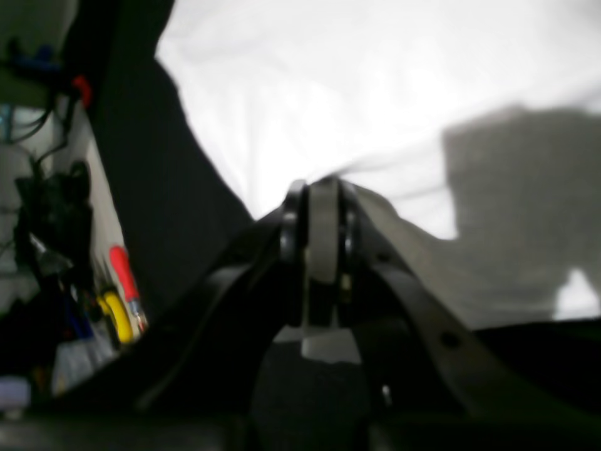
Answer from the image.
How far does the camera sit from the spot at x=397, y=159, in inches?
5.4

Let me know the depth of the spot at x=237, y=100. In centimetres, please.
24.8

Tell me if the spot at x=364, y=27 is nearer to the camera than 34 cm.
Yep.

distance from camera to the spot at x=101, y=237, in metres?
0.562

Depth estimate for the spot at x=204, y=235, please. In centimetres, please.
30.5

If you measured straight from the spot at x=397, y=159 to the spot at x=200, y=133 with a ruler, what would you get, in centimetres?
20.3

